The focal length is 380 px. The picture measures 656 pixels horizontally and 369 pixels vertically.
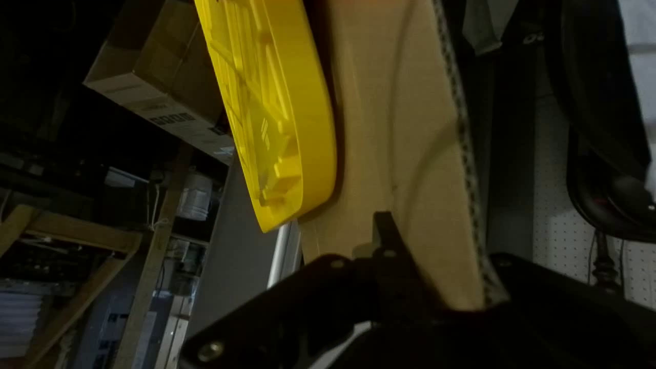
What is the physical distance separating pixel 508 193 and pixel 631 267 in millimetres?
390

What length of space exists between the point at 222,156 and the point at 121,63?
699 mm

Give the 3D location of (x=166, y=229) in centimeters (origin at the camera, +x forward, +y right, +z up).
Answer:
(220.2, -95.9, -24.9)

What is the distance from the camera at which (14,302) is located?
1995mm

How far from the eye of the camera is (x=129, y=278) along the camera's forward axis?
2.44m

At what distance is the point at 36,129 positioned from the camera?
5.796ft

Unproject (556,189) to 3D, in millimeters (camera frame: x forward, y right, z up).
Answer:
(1203, 723, -8)

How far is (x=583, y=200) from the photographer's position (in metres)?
1.00

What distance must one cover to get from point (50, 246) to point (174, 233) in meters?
0.71

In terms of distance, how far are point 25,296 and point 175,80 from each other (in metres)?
1.56

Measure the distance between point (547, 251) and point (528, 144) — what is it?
0.39 m

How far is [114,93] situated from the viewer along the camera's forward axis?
4.846ft

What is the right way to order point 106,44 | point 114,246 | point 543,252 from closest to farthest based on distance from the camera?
point 543,252
point 106,44
point 114,246

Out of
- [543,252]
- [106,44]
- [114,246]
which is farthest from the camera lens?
[114,246]

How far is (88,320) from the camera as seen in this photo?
2.32m

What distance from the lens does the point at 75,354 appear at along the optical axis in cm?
228.7

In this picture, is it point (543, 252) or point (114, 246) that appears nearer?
point (543, 252)

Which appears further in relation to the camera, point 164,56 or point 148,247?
point 148,247

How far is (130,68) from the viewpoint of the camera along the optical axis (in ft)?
4.88

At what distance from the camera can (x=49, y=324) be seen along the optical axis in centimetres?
209.6

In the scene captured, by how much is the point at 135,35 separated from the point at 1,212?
3.179ft

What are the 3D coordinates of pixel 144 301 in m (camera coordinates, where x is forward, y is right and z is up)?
(2.122, -1.048, -0.645)

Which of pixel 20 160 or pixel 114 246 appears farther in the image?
pixel 114 246
